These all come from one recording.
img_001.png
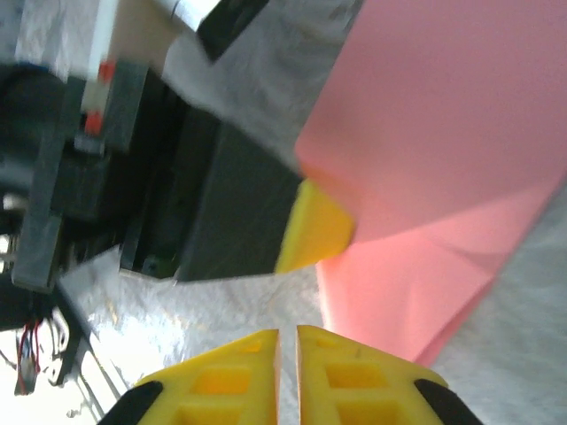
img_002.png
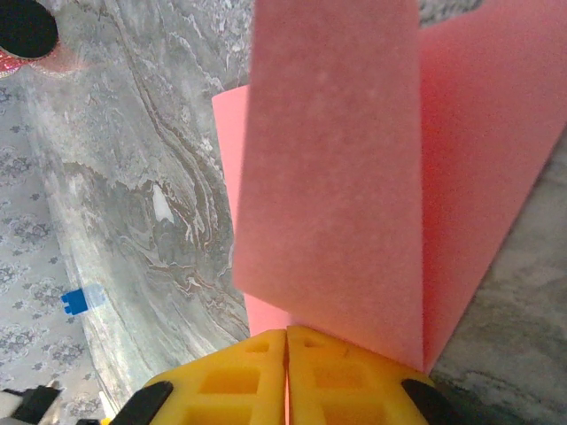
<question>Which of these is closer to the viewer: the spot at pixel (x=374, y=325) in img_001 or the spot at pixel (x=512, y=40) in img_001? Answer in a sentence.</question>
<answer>Of the spot at pixel (x=374, y=325) in img_001 and the spot at pixel (x=512, y=40) in img_001, the one in front from the camera's view is the spot at pixel (x=512, y=40) in img_001.</answer>
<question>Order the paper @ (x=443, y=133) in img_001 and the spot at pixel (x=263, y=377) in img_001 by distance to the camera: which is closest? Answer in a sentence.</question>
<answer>Weighing the paper @ (x=443, y=133) in img_001 against the spot at pixel (x=263, y=377) in img_001 for camera distance, the nearer is the spot at pixel (x=263, y=377) in img_001.</answer>
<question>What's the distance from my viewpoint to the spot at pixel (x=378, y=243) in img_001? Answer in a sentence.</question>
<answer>Measured from the camera, the spot at pixel (x=378, y=243) in img_001 is 0.142 m away.</answer>
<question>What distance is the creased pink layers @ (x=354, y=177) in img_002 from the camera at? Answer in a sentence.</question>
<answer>The creased pink layers @ (x=354, y=177) in img_002 appears at a camera distance of 0.060 m.</answer>
